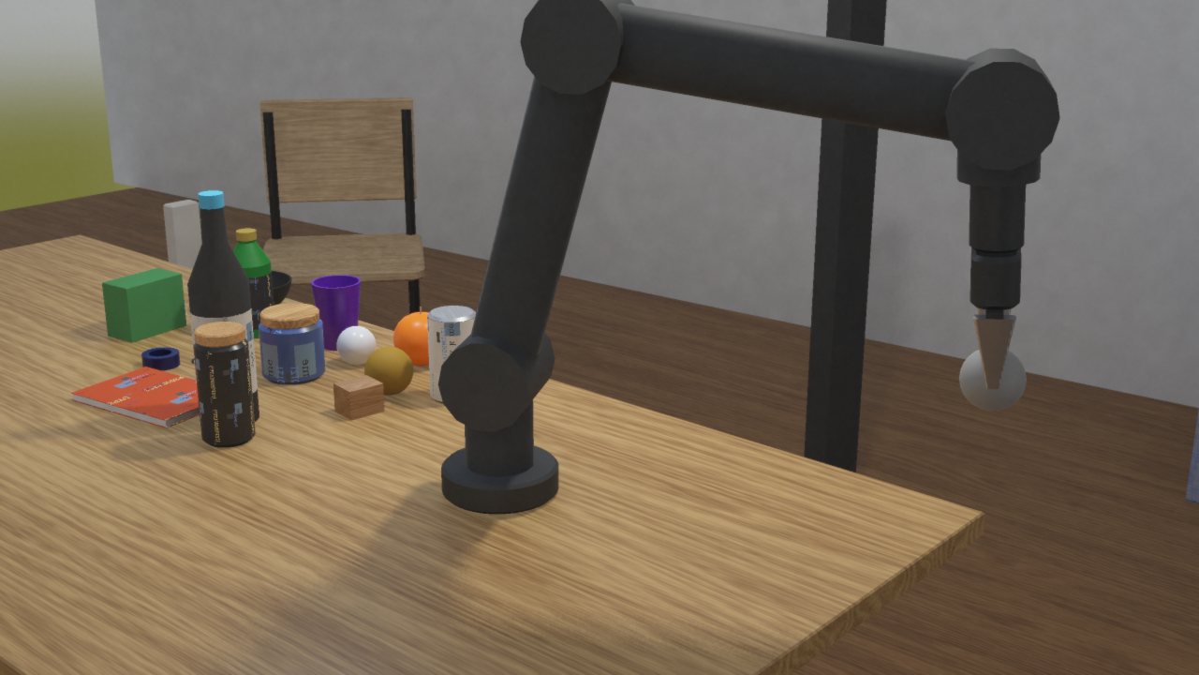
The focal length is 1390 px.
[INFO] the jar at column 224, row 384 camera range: 6 feet
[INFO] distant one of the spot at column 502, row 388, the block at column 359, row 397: the block at column 359, row 397
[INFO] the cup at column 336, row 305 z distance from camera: 7 feet
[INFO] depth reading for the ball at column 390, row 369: 6 feet
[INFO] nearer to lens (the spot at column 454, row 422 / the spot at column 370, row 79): the spot at column 454, row 422
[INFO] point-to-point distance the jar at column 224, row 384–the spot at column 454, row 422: 1 foot
